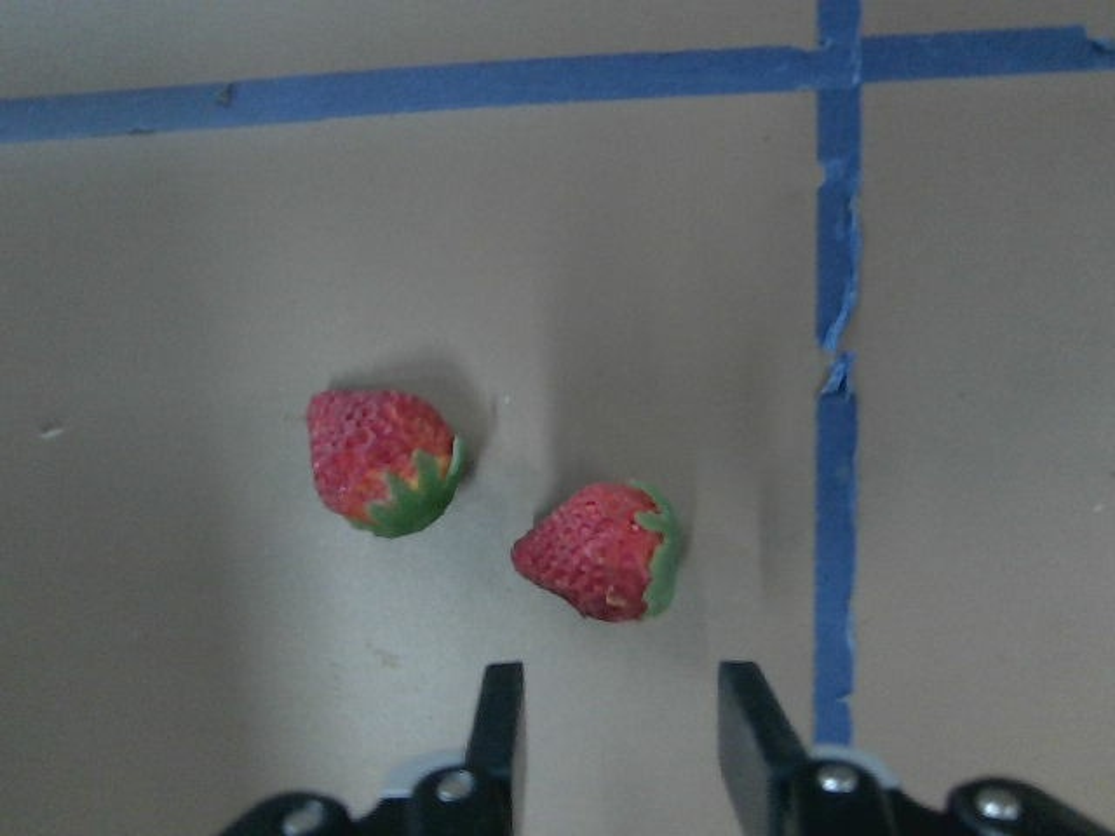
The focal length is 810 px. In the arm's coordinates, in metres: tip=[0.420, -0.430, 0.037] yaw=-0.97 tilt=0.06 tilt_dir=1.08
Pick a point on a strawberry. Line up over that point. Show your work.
Strawberry: at (601, 552)
Going straight down, the gripper lands at: (615, 649)
Error right in the picture ≈ -0.003 m
Error up in the picture ≈ 0.030 m
Picture right, in the arm's axes = (cos(yaw), sin(yaw)) = (cos(-0.97), sin(-0.97)) = (0.565, -0.825)
Picture up, in the arm's axes = (-sin(yaw), cos(yaw)) = (0.825, 0.565)
Move = error right · picture right + error up · picture up = -0.003 · (0.565, -0.825) + 0.030 · (0.825, 0.565) = (0.023, 0.019) m
Goal = tip + move = (0.420, -0.430) + (0.023, 0.019) = (0.443, -0.411) m
Distance to move = √(0.023² + 0.019²) = 0.030 m
Lined up already (within 0.02 m)? 0.030 ≥ 0.02, so no
